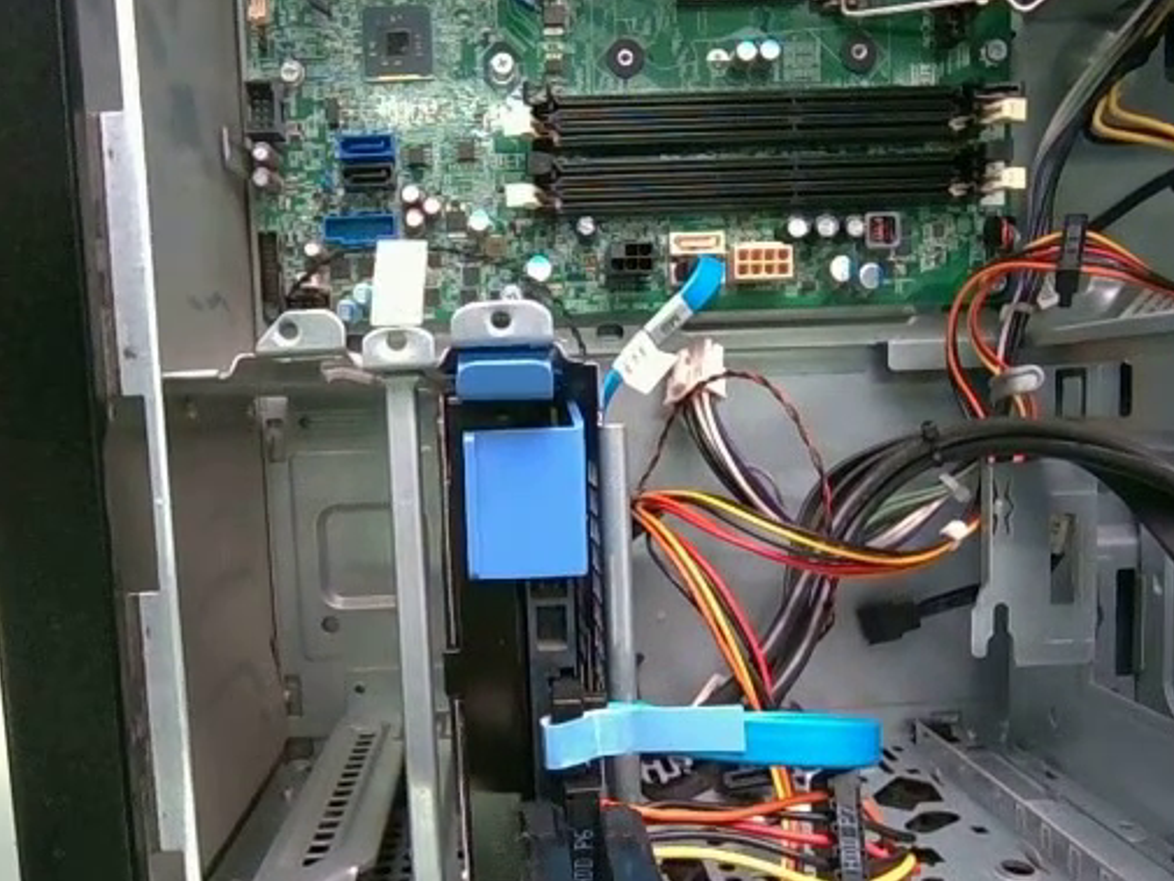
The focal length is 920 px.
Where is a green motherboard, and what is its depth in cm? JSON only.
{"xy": [398, 33], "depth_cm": 28.3}
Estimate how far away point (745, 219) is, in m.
0.290
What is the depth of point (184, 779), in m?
0.152
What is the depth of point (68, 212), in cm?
13.7
